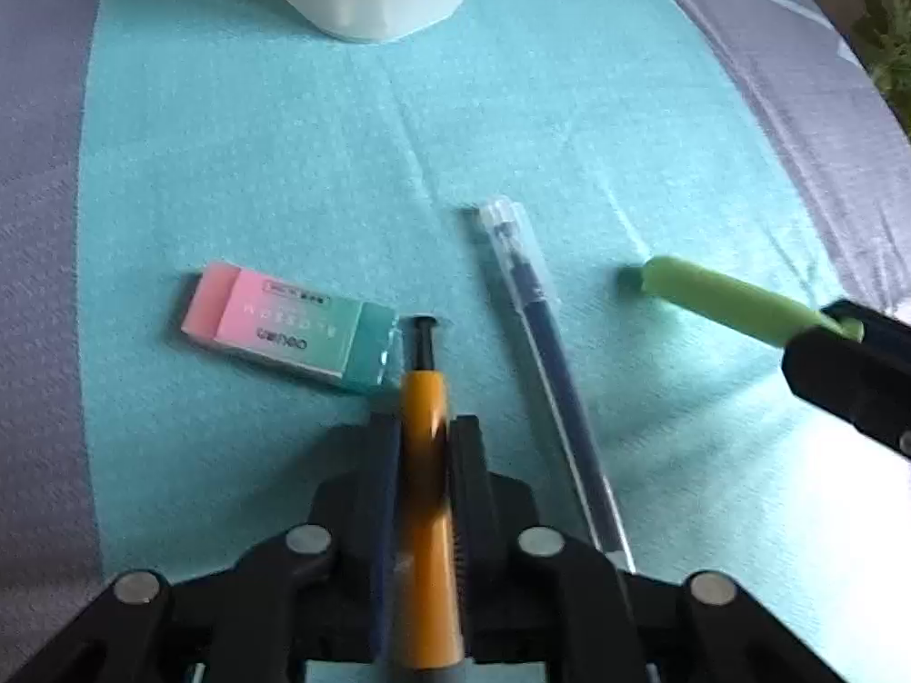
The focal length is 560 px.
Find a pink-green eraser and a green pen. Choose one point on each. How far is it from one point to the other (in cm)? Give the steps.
Pink-green eraser: pixel (287, 323), depth ~ 12.4 cm
Green pen: pixel (728, 299), depth ~ 12.7 cm
Offset across the image ~ 10.8 cm
Depth offset = 12.7 - 12.4 = 0.3 cm
Straight-line distance = sqrt(offset across the image**2 + depth offset**2) = sqrt(10.8**2 + 0.3**2) = 10.8 cm
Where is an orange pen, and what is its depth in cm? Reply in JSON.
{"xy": [425, 518], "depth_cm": 11.1}
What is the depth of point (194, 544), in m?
0.109
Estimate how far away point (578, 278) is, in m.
0.153
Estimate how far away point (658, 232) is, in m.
0.165
